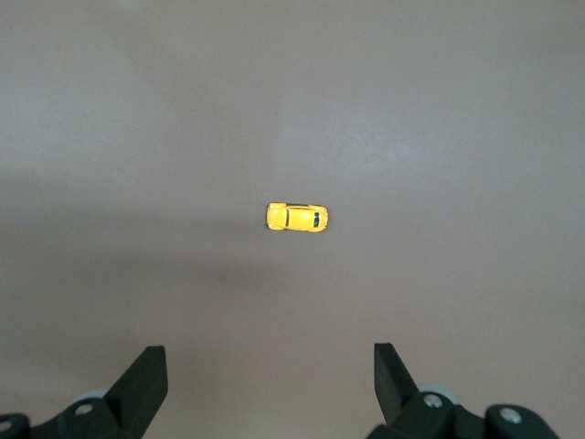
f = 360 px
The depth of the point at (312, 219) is 23.4 inches.
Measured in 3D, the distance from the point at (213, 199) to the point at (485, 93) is 19.8 inches.
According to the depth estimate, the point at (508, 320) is 25.2 inches from the camera.
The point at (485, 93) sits 23.4 inches from the camera.
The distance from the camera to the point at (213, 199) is 24.9 inches.
